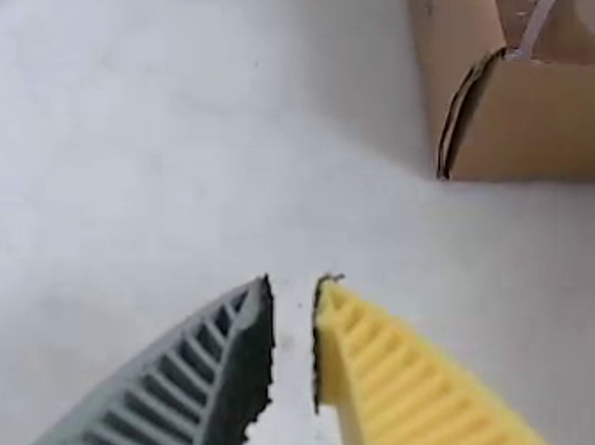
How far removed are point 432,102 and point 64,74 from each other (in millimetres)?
107

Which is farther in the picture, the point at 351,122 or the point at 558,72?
the point at 351,122

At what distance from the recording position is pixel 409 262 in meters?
0.204

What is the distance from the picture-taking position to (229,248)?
0.671 ft

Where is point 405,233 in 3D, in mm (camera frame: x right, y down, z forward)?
(29, 3, 209)

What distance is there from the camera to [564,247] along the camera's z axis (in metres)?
0.209

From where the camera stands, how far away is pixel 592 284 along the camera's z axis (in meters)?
0.203

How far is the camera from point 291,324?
7.65 inches

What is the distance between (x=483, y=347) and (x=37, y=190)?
0.121 metres

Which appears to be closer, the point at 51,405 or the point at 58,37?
the point at 51,405

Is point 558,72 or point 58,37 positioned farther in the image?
point 58,37

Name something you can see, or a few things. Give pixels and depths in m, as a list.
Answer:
- box (474, 113): 0.184 m

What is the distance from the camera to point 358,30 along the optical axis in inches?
9.71

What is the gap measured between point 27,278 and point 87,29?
0.085 m

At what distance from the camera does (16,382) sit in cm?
18.5

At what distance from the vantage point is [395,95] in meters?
0.234

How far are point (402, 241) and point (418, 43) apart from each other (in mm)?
69

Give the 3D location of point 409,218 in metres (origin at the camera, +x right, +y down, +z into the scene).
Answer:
(0.030, -0.001, 0.211)
